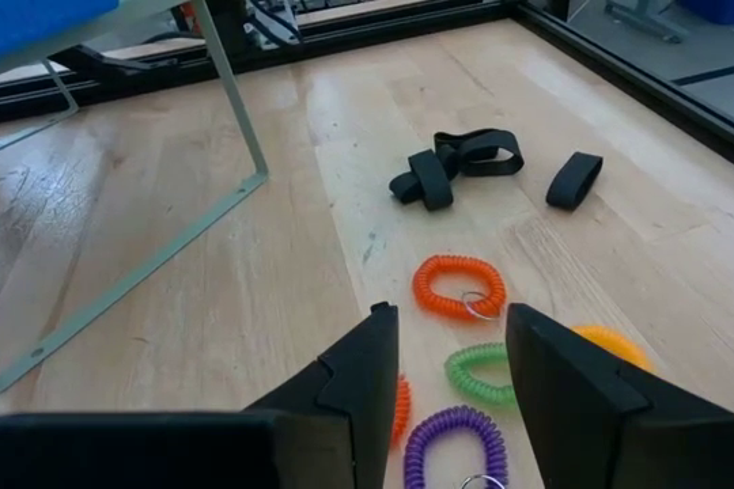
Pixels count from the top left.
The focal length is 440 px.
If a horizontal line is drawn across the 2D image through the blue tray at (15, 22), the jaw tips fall below it.
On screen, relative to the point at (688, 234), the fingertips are lower.
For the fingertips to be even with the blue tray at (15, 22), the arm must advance 4.5 in.
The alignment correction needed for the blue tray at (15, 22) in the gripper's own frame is 7.1 in left and 3.2 in up.
